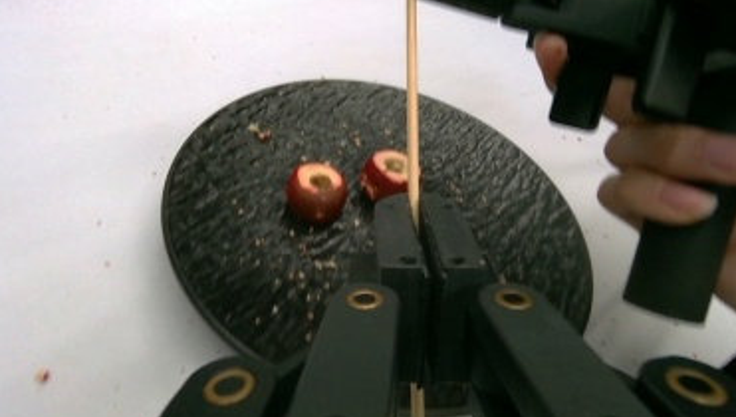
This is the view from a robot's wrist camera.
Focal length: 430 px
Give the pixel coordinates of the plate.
column 237, row 257
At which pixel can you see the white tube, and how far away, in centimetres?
There isn't a white tube in this view.
